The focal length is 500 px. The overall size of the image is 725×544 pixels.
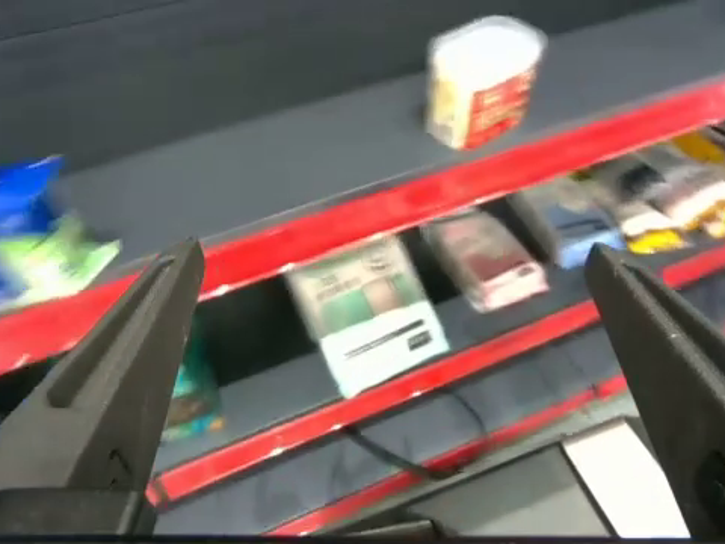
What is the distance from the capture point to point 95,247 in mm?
387

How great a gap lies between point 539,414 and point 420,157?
33.65 inches

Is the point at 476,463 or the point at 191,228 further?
the point at 476,463

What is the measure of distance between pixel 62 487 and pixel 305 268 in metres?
0.679

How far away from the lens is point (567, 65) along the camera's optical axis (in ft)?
1.688

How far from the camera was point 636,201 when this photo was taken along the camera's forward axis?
35.23 inches

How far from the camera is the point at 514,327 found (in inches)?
31.45

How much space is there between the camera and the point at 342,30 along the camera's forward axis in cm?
57.8

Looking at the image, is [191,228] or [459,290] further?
[459,290]

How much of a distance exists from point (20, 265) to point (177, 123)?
22.0 centimetres

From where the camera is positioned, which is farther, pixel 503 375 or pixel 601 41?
pixel 503 375

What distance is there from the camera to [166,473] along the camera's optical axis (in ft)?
2.241

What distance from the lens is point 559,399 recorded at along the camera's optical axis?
1.116 metres

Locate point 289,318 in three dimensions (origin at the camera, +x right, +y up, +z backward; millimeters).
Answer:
(-121, -77, -816)

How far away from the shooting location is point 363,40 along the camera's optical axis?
22.22 inches

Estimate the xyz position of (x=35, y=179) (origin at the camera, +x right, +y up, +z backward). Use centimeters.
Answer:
(-20.1, 5.7, -30.2)

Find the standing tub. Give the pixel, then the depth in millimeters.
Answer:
(484, 83), 387 millimeters

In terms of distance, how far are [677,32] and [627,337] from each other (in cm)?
59.9
